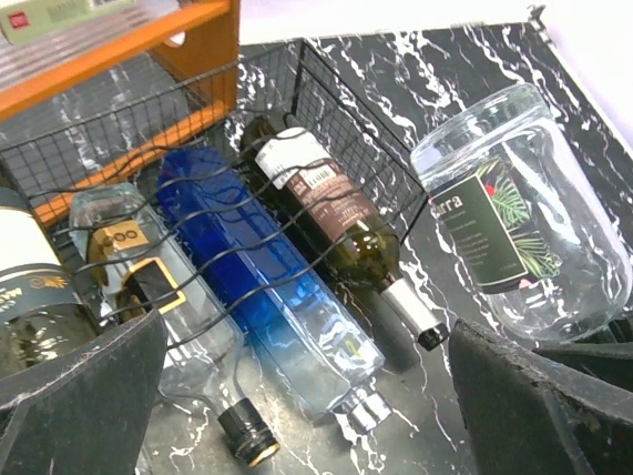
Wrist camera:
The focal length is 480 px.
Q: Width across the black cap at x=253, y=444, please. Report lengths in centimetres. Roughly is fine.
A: ~3 cm
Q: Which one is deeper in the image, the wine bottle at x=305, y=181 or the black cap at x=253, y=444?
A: The wine bottle
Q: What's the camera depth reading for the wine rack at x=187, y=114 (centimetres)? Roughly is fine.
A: ~58 cm
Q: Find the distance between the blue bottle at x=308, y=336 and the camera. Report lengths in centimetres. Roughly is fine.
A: ~39 cm
